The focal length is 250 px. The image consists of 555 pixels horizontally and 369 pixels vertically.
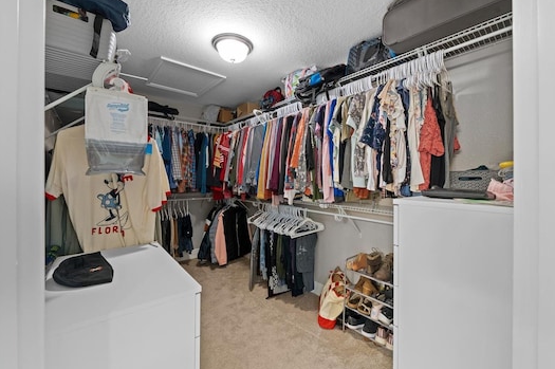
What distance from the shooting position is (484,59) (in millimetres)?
1440

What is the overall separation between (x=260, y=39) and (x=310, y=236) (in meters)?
1.78

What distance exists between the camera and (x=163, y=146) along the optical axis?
283 cm

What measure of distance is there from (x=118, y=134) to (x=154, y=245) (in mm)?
581

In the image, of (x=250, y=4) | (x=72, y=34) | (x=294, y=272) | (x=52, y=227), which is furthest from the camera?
(x=294, y=272)

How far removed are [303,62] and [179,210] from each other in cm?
240

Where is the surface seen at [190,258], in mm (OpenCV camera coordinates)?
(-1191, 1019, 3514)

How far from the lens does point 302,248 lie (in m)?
2.35

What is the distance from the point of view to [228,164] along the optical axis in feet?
9.49

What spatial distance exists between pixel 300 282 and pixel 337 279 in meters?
0.39

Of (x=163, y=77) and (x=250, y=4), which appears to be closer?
(x=250, y=4)

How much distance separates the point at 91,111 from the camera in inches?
38.7

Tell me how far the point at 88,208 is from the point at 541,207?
158cm

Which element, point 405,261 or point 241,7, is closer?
point 405,261

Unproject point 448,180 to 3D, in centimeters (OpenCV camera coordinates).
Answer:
(101, -3, 142)

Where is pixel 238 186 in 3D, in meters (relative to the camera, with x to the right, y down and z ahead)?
(-0.43, 0.02, 2.77)

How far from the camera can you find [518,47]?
468 mm

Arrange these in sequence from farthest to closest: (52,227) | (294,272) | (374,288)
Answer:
(294,272) → (374,288) → (52,227)

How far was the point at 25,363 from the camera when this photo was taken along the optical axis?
0.36 m

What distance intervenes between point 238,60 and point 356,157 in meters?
1.21

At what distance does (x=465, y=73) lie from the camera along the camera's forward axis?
1527mm

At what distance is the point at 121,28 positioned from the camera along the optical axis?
109 centimetres

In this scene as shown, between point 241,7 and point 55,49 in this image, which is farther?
point 241,7
